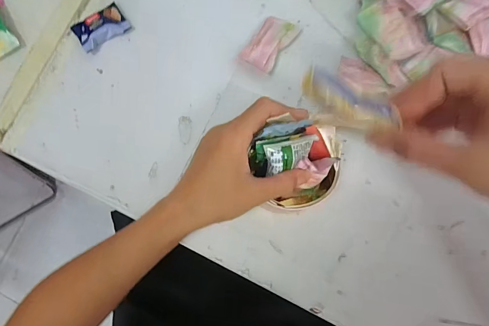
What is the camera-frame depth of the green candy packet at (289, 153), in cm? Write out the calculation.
Opposite edges: (255, 147), (317, 138)
Actual size across the line of sight ≈ 5.3 cm
Apparent size = √((317 - 255)² + (147 - 138)²) = 63 px
Focal length ≈ 330 px
Distance from the camera = focal length × actual size / apparent size = 330 × 5.3 / 63 = 27.8 cm
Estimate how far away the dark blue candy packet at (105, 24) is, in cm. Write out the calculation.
Opposite edges: (79, 42), (124, 15)
Actual size across the line of sight ≈ 5.7 cm
Apparent size = √((124 - 79)² + (42 - 15)²) = 52 px
Distance from the camera = focal length × actual size / apparent size = 330 × 5.7 / 52 = 36.2 cm
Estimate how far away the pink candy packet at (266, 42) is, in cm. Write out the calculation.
Opposite edges: (287, 20), (252, 67)
Actual size across the line of sight ≈ 6.1 cm
Apparent size = √((287 - 252)² + (67 - 20)²) = 59 px
Distance from the camera = focal length × actual size / apparent size = 330 × 6.1 / 59 = 34.1 cm
